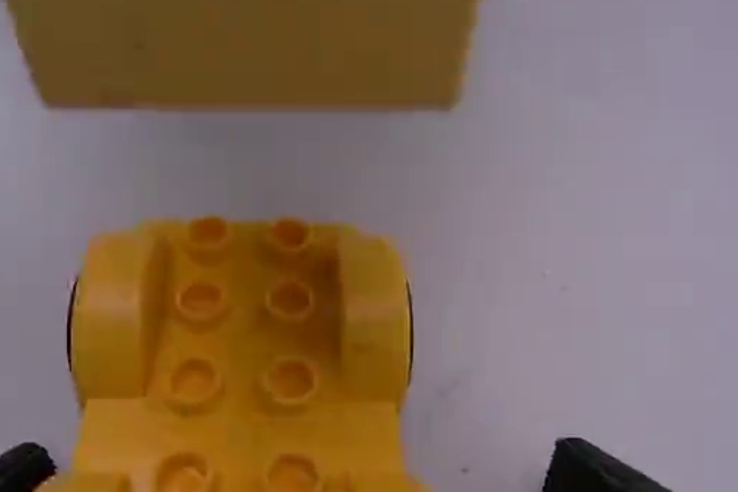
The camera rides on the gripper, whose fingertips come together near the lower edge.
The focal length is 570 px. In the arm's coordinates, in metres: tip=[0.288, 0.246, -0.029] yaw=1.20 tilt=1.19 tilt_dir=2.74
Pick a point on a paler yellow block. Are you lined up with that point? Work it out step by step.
Paler yellow block: at (240, 352)
Where the gripper would land if lowered straight down: (302, 475)
Gap right in the picture ≈ -0.011 m
Gap up in the picture ≈ 0.014 m
Picture right, in the arm's axes = (cos(yaw), sin(yaw)) = (cos(1.20), sin(1.20)) = (0.362, 0.932)
Picture up, in the arm's axes = (-sin(yaw), cos(yaw)) = (-0.932, 0.362)
Move = gap right * picture right + gap up * picture up = -0.011 * (0.362, 0.932) + 0.014 * (-0.932, 0.362) = (-0.017, -0.005) m
New position = tip + move = (0.288, 0.246) + (-0.017, -0.005) = (0.271, 0.241) m
Length of the move = sqrt((-0.017)^2 + (-0.005)^2) = 0.018 m
Lined up (within 0.02 m)? 0.018 < 0.02, so yes
